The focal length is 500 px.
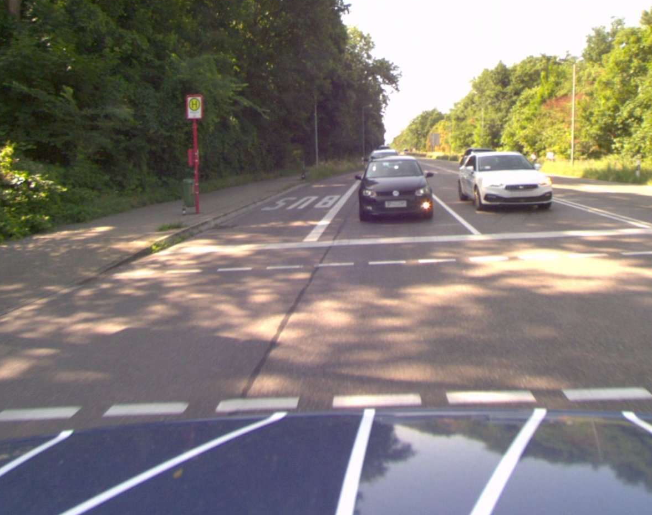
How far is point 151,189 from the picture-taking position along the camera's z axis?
1871 centimetres

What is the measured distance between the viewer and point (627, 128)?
127 feet

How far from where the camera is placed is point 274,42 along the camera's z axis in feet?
105

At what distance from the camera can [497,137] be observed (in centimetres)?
7259

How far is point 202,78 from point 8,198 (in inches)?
364

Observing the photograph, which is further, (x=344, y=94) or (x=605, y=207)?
(x=344, y=94)

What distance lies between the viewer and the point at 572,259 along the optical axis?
7280 mm

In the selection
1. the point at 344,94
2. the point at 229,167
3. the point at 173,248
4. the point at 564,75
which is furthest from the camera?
the point at 564,75

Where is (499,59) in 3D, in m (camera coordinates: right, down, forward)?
(26.29, -29.59, 70.16)

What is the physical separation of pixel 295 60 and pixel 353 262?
77.2ft

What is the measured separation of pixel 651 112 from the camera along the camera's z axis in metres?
28.3

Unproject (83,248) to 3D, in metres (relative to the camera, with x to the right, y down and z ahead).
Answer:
(-4.35, -0.24, 9.79)

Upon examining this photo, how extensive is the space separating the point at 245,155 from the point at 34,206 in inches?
716

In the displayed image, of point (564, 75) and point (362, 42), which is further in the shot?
point (362, 42)

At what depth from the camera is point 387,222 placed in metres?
11.8

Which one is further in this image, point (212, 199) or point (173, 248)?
point (212, 199)

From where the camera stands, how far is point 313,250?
359 inches

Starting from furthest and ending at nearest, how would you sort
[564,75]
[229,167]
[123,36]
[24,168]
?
1. [564,75]
2. [229,167]
3. [123,36]
4. [24,168]

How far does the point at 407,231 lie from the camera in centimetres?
1043

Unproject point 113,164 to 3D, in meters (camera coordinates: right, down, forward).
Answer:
(-6.86, -3.13, 16.91)

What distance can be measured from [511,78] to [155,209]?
6950 centimetres

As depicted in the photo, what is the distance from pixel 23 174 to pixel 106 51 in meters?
6.15

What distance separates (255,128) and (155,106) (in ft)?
37.0
